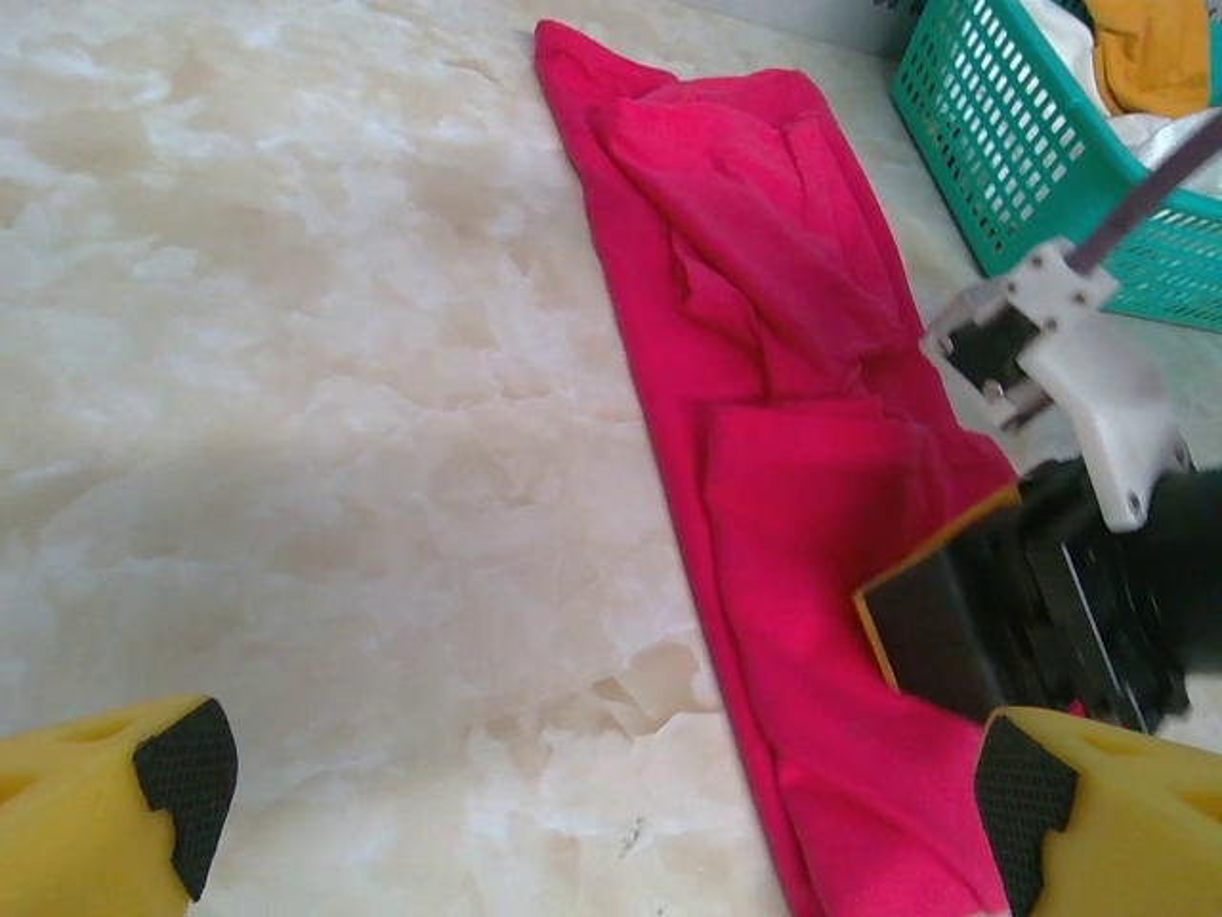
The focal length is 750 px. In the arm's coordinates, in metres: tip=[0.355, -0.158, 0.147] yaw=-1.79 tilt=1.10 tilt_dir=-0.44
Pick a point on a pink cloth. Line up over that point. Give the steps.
Pink cloth: pixel (812, 447)
Where the gripper would land: (404, 857)
Error right in the image ≈ 0.131 m
Error up in the image ≈ 0.148 m
Image right, in the arm's axes = (cos(yaw), sin(yaw)) = (cos(-1.79), sin(-1.79)) = (-0.217, -0.976)
Image up, in the arm's axes = (-sin(yaw), cos(yaw)) = (0.976, -0.217)
Move = error right * image right + error up * image up = 0.131 * (-0.217, -0.976) + 0.148 * (0.976, -0.217) = (0.116, -0.160) m
Goal = tip + move = (0.355, -0.158) + (0.116, -0.160) = (0.471, -0.318) m
Distance to move = sqrt(0.116^2 + (-0.160)^2) = 0.198 m
Lined up already (within 0.02 m)? 0.198 >= 0.02, so no
